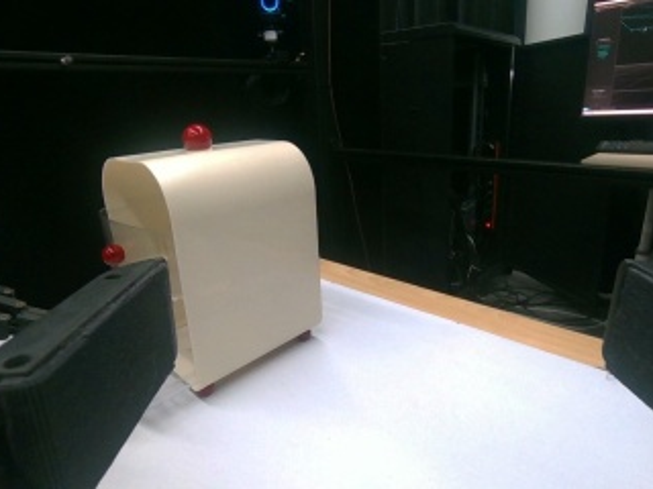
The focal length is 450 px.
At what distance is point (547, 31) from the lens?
1.977 meters

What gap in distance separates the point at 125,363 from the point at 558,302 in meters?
2.224

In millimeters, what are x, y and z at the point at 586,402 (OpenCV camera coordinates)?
(220, 134, 366)

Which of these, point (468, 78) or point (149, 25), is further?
point (468, 78)

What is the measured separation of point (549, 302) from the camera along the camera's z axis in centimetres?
199.8

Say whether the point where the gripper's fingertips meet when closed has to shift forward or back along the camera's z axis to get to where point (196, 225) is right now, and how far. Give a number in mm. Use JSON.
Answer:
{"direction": "forward", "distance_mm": 245}

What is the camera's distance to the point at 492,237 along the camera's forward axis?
2266 millimetres

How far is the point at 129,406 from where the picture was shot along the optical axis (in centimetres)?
7.6

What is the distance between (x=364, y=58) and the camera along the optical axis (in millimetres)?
1532

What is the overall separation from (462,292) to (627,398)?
178.3cm

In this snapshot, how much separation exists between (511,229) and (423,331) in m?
1.877

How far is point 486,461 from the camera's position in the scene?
1.031ft

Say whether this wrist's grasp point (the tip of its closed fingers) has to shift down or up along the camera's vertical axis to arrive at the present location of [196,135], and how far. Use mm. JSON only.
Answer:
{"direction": "up", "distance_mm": 105}

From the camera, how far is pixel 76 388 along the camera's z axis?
0.063 metres

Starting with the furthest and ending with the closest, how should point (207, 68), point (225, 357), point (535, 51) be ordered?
point (535, 51) → point (207, 68) → point (225, 357)

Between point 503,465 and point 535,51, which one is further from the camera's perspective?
point 535,51

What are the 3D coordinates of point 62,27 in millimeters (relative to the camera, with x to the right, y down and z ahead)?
(-660, -544, 1120)

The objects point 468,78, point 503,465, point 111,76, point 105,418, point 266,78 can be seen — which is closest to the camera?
point 105,418

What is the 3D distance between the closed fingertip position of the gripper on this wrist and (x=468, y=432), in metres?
0.287

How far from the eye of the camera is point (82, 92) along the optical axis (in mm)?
1157

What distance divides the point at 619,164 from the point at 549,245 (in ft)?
2.810

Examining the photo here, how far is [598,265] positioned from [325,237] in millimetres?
1104

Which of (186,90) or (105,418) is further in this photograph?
(186,90)

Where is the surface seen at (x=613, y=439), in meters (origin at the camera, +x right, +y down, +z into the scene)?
(0.216, 0.147, 0.325)

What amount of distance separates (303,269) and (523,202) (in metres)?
1.898

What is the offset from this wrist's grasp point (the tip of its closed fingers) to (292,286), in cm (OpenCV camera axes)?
(-4.6, 3.6, 33.7)

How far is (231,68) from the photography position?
138.5cm
